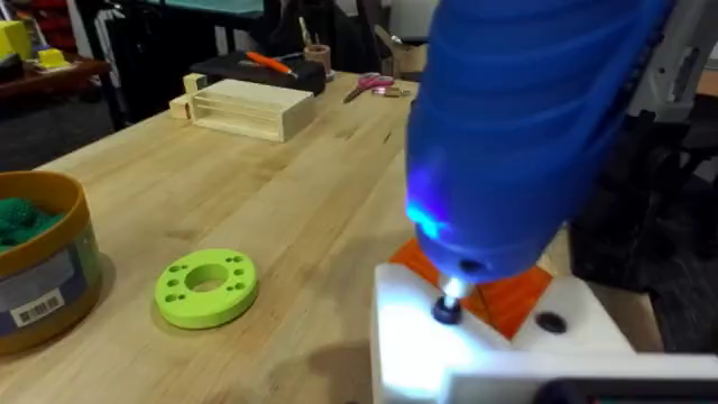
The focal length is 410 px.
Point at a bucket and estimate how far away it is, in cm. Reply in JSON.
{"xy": [39, 269], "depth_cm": 29.7}
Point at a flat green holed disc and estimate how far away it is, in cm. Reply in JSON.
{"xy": [204, 285], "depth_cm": 38.6}
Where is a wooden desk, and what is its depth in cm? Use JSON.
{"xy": [226, 191], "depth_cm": 53.4}
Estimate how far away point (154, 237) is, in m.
0.451
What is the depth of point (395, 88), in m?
0.910
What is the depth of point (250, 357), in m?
0.326
